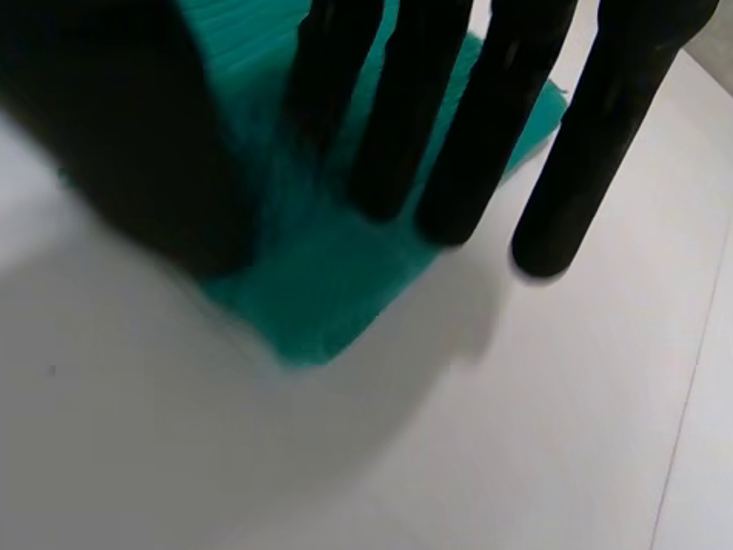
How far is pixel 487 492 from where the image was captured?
0.138 m

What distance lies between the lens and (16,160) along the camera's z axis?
121 millimetres

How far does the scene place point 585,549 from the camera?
0.471 ft

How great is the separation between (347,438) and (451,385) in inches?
1.40

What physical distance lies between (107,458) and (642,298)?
0.192 metres

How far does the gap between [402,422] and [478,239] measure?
75 millimetres

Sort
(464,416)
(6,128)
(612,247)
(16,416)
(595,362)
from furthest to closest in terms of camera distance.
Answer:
(612,247)
(595,362)
(464,416)
(6,128)
(16,416)

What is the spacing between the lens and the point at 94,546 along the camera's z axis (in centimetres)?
9.1

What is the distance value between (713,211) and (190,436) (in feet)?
0.992

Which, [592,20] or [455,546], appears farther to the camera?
[592,20]

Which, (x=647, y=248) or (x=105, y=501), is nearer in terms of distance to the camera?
(x=105, y=501)

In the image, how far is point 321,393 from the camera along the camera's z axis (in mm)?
129

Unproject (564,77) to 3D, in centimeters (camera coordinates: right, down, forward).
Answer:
(10.1, -10.0, 31.4)

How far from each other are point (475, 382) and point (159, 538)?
0.283 ft

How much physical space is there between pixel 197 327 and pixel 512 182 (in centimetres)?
13.7

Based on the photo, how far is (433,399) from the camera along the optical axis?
14.5 cm

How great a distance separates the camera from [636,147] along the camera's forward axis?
0.310 m

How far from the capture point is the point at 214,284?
0.419ft

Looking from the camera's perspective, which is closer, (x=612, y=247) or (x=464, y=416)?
(x=464, y=416)

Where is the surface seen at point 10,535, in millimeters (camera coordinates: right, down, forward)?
(-53, 38, 86)

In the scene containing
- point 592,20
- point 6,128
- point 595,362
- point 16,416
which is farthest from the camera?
point 592,20

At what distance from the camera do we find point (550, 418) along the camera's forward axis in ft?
0.535

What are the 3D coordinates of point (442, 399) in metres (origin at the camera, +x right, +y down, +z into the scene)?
(0.018, 0.030, 0.146)
